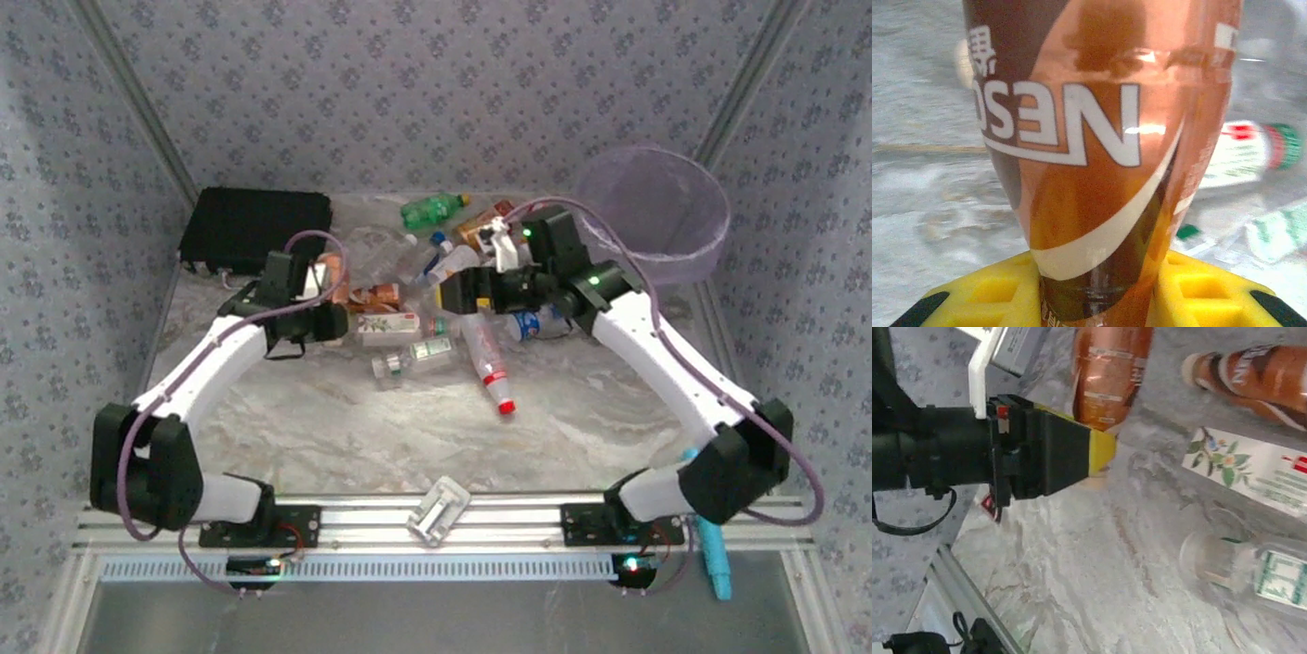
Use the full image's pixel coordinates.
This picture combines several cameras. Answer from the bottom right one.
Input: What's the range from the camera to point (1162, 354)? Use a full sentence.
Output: From the look of it, point (1162, 354) is 0.497 meters from the camera.
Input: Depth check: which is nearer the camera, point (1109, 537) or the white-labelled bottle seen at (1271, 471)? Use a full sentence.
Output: Of the two, point (1109, 537) and the white-labelled bottle seen at (1271, 471), the one nearest the camera is the white-labelled bottle seen at (1271, 471).
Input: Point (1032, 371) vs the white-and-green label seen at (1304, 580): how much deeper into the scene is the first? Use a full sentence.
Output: Along the optical axis, point (1032, 371) is offset behind the white-and-green label seen at (1304, 580) by 0.445 meters.
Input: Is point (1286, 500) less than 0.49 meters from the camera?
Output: yes
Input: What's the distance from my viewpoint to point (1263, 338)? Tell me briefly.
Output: Point (1263, 338) has a depth from the camera of 0.404 meters.
